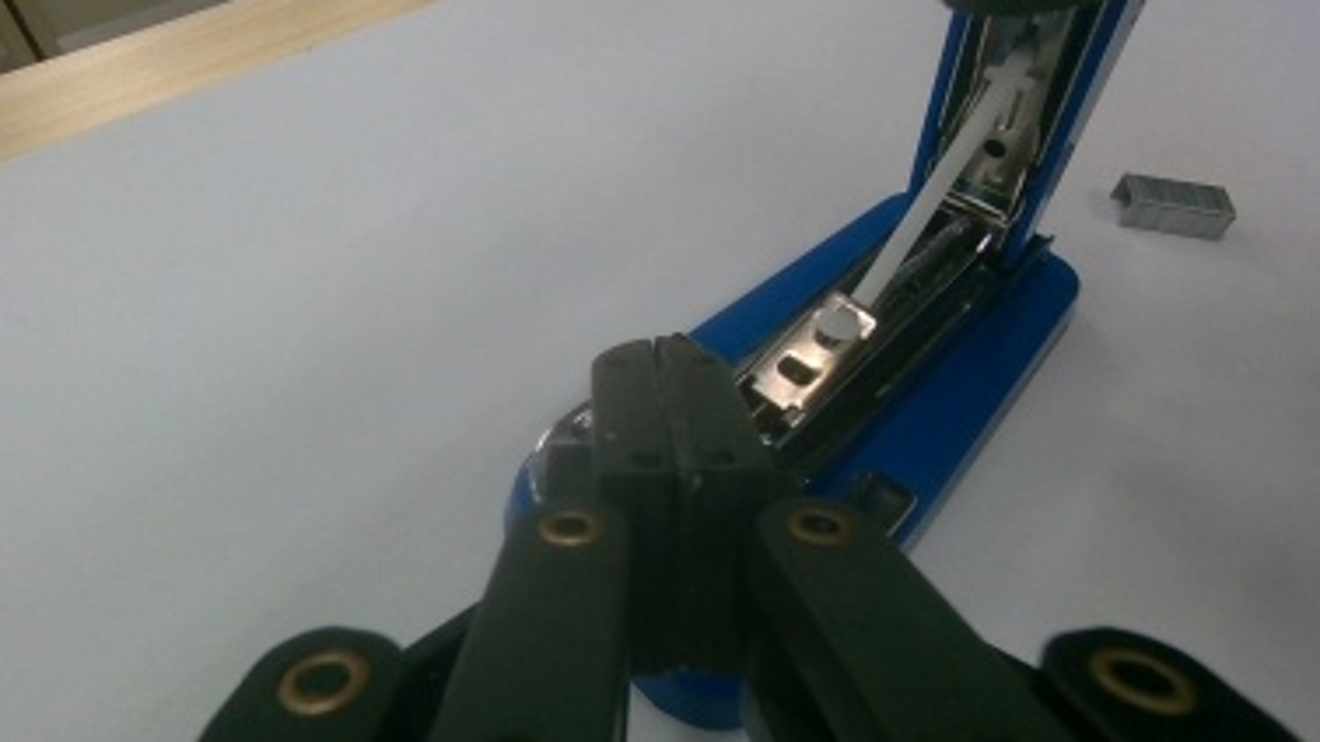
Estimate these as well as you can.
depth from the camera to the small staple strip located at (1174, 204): 0.190 m.
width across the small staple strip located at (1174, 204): 0.015 m.
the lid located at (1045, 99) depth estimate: 0.130 m.
